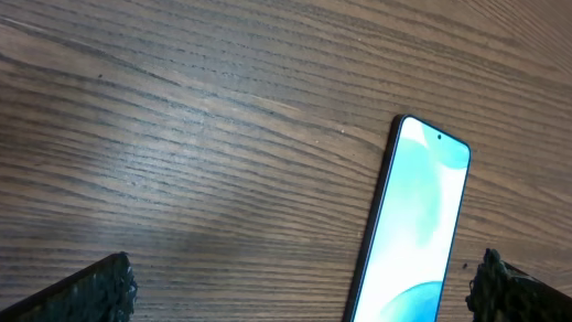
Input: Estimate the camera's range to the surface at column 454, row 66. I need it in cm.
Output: 25.9 centimeters.
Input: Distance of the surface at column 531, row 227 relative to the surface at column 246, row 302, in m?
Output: 0.276 meters.
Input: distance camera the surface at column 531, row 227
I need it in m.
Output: 0.314 meters.
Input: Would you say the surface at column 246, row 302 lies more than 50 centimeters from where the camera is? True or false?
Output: False.
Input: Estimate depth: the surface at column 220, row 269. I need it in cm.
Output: 18.2 centimeters.
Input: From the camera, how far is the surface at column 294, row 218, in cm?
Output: 20.0 centimeters.
